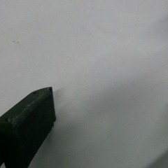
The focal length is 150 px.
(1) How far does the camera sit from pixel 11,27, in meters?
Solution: 0.157 meters.
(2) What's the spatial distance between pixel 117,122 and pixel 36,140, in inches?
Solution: 2.0 inches.
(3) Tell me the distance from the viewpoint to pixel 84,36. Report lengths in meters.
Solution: 0.138 meters.
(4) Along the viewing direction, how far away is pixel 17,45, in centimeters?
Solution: 14.5 centimeters.
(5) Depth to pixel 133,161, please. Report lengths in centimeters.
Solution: 8.8 centimeters.
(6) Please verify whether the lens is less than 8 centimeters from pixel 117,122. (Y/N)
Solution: N.
